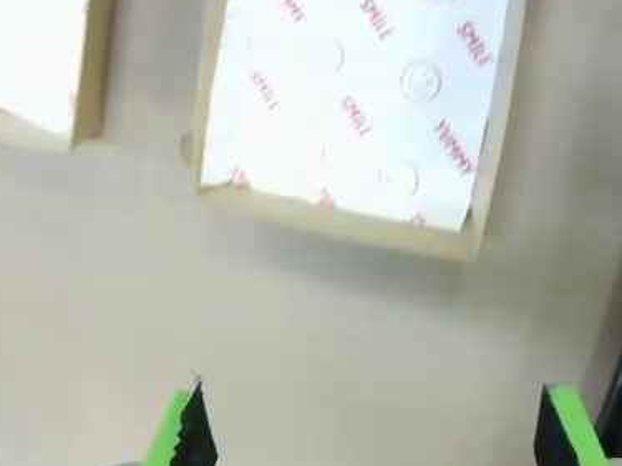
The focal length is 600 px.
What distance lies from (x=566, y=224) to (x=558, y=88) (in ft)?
0.188

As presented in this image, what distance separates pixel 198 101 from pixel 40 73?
0.142 m

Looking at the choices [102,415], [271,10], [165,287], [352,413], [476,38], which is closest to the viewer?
[476,38]

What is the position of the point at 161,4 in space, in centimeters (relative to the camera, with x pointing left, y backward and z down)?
(7.9, -29.3, -11.9)

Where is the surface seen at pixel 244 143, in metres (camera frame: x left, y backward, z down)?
(0.031, -0.278, -0.042)

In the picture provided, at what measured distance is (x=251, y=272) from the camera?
11.97 inches

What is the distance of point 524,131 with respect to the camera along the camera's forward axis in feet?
0.774

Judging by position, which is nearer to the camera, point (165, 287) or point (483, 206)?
point (483, 206)

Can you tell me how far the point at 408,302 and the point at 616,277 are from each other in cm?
9.5

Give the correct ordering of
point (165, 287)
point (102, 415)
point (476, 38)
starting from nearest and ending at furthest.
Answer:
point (476, 38), point (165, 287), point (102, 415)

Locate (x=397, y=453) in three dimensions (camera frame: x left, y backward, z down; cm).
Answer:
(-4.3, -29.4, 11.4)

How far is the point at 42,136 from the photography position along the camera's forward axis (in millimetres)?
330

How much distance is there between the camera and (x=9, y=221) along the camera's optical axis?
37.6 centimetres

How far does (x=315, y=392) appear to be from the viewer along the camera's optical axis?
1.001 feet

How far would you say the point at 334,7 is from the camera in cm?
25.6

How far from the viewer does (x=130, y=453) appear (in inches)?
14.84

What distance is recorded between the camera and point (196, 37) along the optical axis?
0.945 feet

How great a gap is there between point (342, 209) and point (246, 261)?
62 mm

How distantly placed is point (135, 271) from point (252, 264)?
0.080 metres

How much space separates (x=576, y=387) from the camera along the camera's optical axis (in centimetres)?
24.9

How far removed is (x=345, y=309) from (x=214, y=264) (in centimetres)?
7.4

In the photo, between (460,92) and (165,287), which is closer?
(460,92)

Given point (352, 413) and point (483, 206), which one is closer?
point (483, 206)
